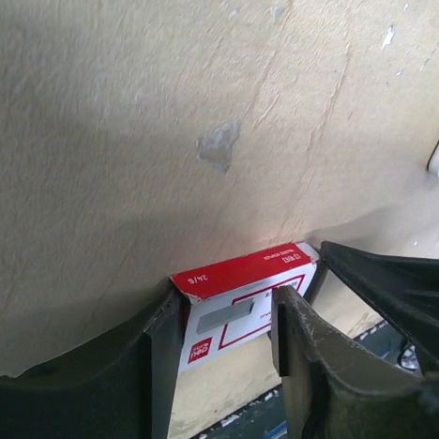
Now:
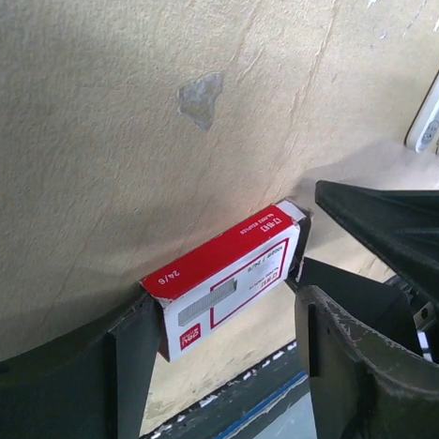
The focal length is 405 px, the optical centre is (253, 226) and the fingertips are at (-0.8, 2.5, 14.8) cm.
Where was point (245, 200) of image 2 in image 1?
[264, 232]
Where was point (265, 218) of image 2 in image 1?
[286, 251]
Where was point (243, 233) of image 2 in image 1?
[266, 259]
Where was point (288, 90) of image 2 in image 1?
[303, 130]
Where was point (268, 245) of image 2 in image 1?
[286, 276]
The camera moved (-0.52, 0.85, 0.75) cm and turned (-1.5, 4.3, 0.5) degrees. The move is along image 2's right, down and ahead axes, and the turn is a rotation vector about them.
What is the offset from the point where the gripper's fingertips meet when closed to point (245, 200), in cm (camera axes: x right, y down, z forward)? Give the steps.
In image 1: (264, 232)
Lens distortion: small
Corrected for the turn = (264, 232) rotated by (1.5, -4.3, -0.5) degrees = (234, 221)
Shift in y = 221 - 200 = 21 px
Pixels from centre = 221 - 226 = -5 px
Depth = (focal length * move down - pixels from centre * move ahead) / shift = (405 * 0.85 - (-5) * 0.75) / 21 = (344.25 - (-3.75)) / 21 = 348 / 21 = 16.6 cm
Right of the camera = (x - centre x) * depth / focal length = (245 - 253) * 16.6 / 405 = -0.3 cm
Down from the camera = (y - centre y) * depth / focal length = (200 - 226) * 16.6 / 405 = -1.1 cm
Offset = (right, down, depth) - fingertips = (-0.3, -1.1, 16.6) - (-0.8, 2.5, 14.8) = (0.5, -3.6, 1.8) cm
Between the fingers? no
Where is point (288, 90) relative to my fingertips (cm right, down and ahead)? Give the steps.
In image 1: (303, 130)
Lens distortion: small
Corrected for the turn = (303, 130) rotated by (1.5, -4.3, -0.5) degrees = (272, 119)
Shift in y = 119 - 90 = 29 px
Pixels from centre = 119 - 226 = -107 px
Depth = (focal length * move down - pixels from centre * move ahead) / shift = (405 * 0.85 - (-107) * 0.75) / 29 = (344.25 - (-80.25)) / 29 = 424.5 / 29 = 14.6 cm
Right of the camera = (x - centre x) * depth / focal length = (288 - 253) * 14.6 / 405 = 1.3 cm
Down from the camera = (y - centre y) * depth / focal length = (90 - 226) * 14.6 / 405 = -4.9 cm
Offset = (right, down, depth) - fingertips = (1.3, -4.9, 14.6) - (-0.8, 2.5, 14.8) = (2.1, -7.4, -0.2) cm
Between the fingers? no
